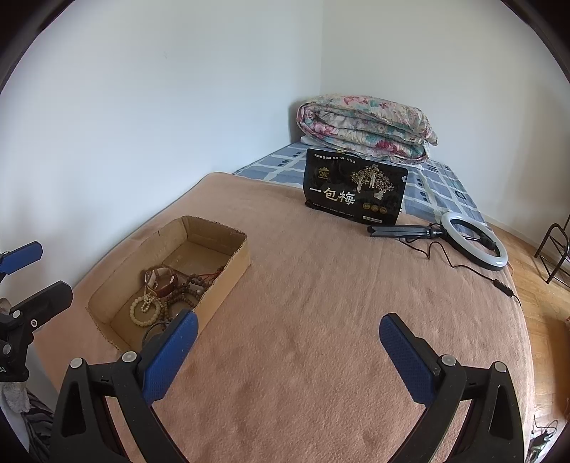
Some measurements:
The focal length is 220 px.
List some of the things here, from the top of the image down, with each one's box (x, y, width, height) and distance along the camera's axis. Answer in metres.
folded floral quilt: [297, 95, 140, 69], 0.918 m
black snack bag: [303, 149, 105, 76], 0.470 m
cardboard box: [87, 216, 164, 137], 0.414 m
brown leather bracelet: [144, 266, 34, 32], 0.327 m
beaded bracelet: [130, 294, 35, 33], 0.298 m

